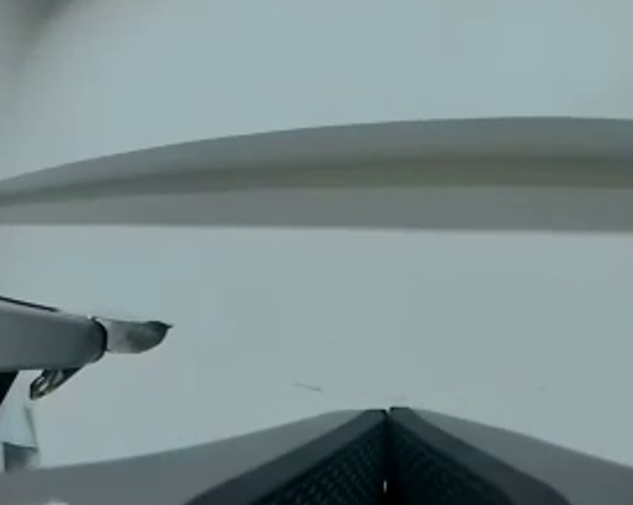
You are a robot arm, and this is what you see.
[INFO] the spot at pixel x=431, y=124 vs the spot at pixel x=408, y=224 nearer camera: spot at pixel x=431, y=124
[INFO] distance camera to the spot at pixel x=240, y=201 (m): 0.904
[INFO] farther from lens, the spot at pixel x=294, y=40 or the spot at pixel x=496, y=182: spot at pixel x=294, y=40
